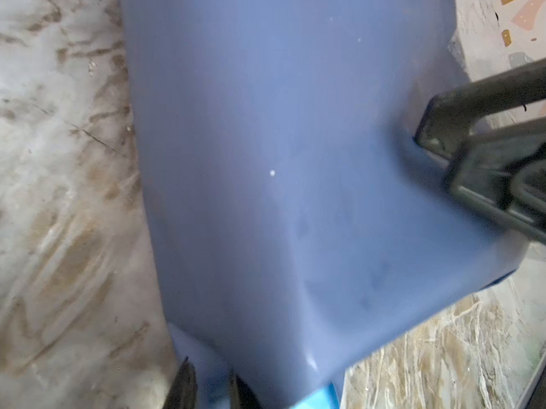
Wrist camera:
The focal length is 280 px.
[request] Pixel column 317, row 72 is less than 2 inches from camera, true?
[reply] nope
[request] Can you tell how far pixel column 64, row 47 is from the camera? Roughly is fine.
[reply] ~4 inches
[request] How far is it from pixel column 64, row 47 over to pixel column 232, row 358? Roughly is fine.
[reply] ~5 inches
[request] Is pixel column 220, row 72 more remote from the camera than pixel column 470, row 126?
[reply] nope
[request] Under 6 inches from the camera, pixel column 242, row 147?
[reply] yep
[request] Can you measure pixel column 333, row 197 to pixel column 242, row 147? Roughly is fine.
[reply] ~1 inch
[request] Work out how far pixel column 333, row 197 is from the camera's viewpoint. Roughly is fine.
[reply] ~3 inches
